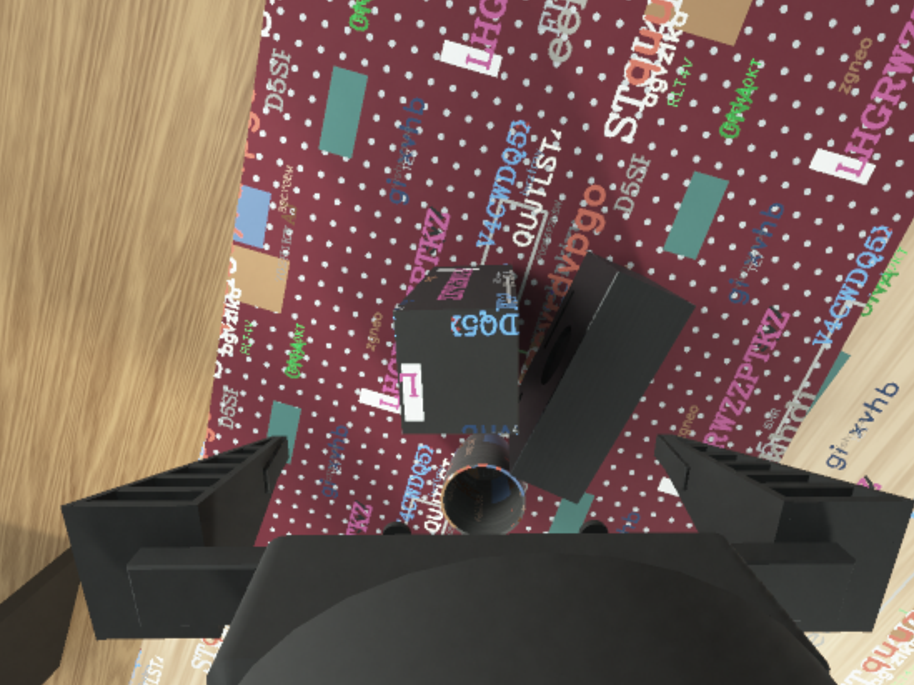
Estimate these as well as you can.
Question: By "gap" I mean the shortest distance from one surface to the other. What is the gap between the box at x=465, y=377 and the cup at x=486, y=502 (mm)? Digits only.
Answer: 51

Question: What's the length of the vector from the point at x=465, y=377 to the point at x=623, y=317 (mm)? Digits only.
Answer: 82

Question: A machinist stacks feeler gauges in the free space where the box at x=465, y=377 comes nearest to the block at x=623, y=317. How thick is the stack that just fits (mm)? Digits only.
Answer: 15

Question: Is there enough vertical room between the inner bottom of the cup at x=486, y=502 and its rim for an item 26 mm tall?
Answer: Yes

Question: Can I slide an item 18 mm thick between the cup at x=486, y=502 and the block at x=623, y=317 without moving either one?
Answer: No

